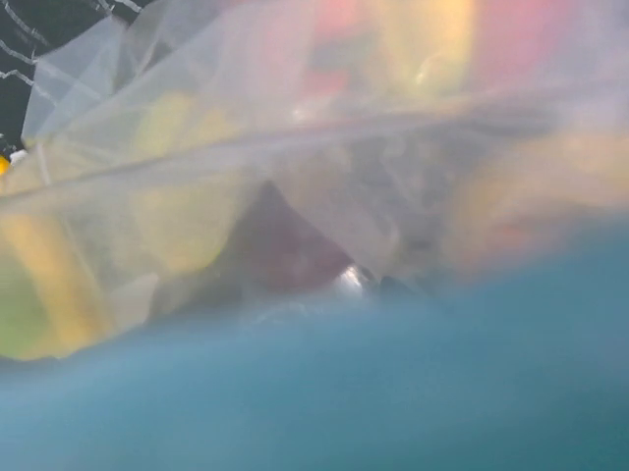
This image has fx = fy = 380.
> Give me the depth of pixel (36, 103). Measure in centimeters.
22.9 cm.
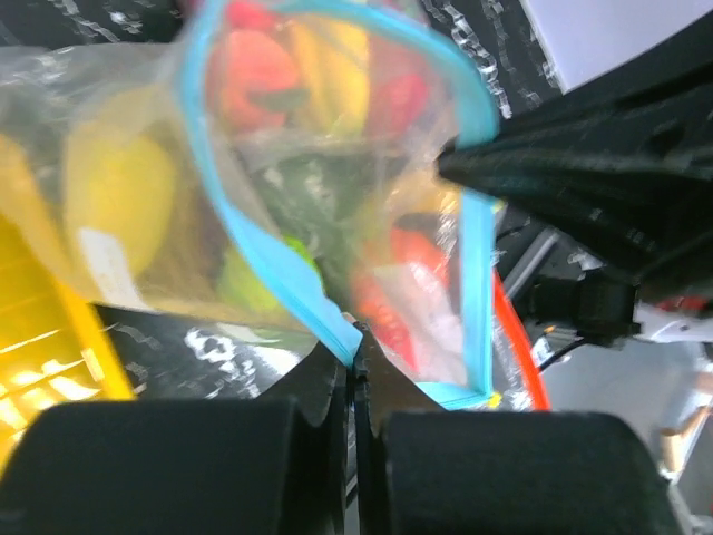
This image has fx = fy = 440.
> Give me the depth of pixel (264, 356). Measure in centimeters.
39.9 cm.
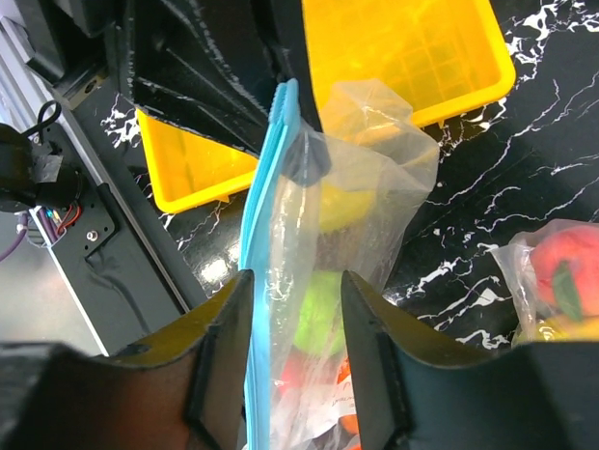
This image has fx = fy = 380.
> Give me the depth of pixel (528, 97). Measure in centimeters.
37.2 cm.
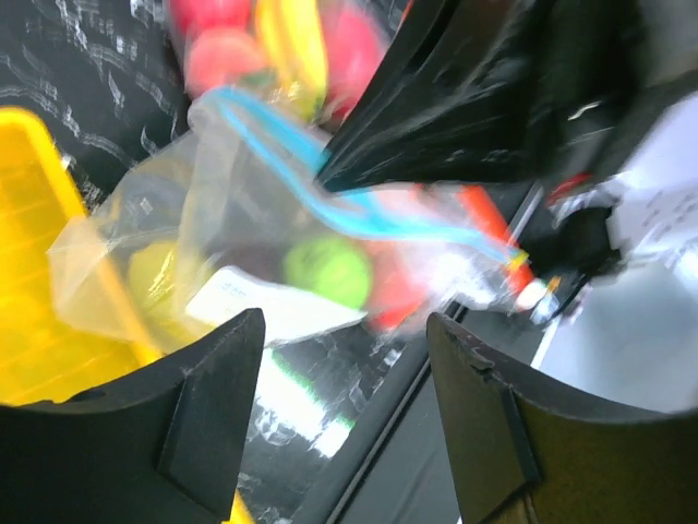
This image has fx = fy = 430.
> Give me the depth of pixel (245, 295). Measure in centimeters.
23.7 cm.
